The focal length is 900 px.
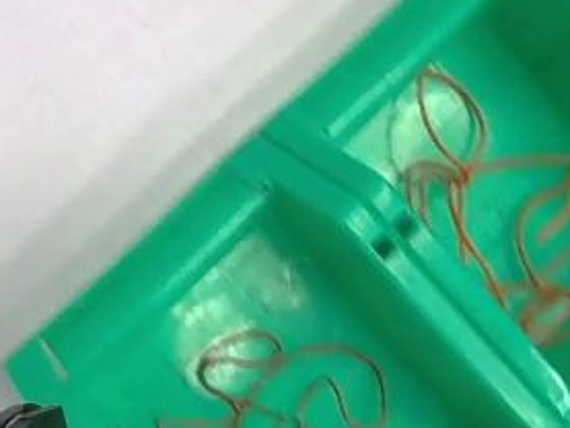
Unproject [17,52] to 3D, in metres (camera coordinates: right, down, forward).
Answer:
(-0.099, -0.059, 0.348)

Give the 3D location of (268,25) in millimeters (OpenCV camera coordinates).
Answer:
(-6, -73, 362)

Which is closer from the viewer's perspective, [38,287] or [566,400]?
[566,400]

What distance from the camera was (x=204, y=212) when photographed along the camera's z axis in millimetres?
314

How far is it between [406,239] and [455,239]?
0.088m

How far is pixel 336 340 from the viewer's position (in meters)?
0.350

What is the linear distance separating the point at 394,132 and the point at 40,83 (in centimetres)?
13.7

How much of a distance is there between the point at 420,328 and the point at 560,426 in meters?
0.056

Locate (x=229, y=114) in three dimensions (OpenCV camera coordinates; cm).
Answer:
(-2.1, -3.8, 35.6)

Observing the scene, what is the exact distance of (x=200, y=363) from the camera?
1.119 ft

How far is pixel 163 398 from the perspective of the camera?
33.7cm

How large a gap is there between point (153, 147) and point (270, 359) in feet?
0.306

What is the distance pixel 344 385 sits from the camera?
349 mm

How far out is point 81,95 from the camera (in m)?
0.349

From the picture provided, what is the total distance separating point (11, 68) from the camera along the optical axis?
1.137 ft

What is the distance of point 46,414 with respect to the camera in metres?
0.139

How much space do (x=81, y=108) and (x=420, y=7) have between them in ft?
0.434

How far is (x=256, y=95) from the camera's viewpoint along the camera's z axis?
359mm

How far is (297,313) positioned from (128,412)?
7.5cm
